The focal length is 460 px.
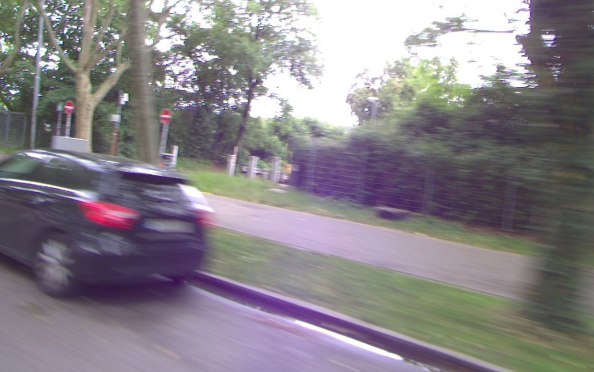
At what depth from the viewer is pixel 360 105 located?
4431cm

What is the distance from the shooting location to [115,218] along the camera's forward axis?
15.2 ft

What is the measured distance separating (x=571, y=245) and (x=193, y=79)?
99.9ft

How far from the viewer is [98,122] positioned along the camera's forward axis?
26.3m

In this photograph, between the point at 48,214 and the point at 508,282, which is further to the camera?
the point at 508,282

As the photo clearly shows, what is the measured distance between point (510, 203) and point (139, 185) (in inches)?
468

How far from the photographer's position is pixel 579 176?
15.9 ft

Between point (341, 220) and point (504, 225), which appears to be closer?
point (341, 220)

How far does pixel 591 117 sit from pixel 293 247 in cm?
545

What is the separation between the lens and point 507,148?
44.3ft

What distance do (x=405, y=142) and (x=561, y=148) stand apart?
39.2 feet

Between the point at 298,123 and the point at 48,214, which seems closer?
the point at 48,214

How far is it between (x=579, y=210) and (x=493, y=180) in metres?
9.49

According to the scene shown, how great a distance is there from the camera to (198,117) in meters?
31.0

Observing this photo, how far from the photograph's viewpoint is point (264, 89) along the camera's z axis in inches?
1201

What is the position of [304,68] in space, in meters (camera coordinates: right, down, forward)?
(0.51, -7.04, 28.50)

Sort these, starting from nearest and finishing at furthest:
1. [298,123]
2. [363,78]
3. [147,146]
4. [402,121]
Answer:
[147,146] → [402,121] → [298,123] → [363,78]

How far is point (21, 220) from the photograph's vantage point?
508 centimetres

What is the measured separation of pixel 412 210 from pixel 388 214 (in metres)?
2.58

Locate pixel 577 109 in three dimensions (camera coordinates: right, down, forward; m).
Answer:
(2.94, -0.77, 4.69)

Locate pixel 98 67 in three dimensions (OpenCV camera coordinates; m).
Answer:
(-11.80, -6.81, 27.96)

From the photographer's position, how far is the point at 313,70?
28.8 metres

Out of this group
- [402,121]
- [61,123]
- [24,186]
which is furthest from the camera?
[61,123]
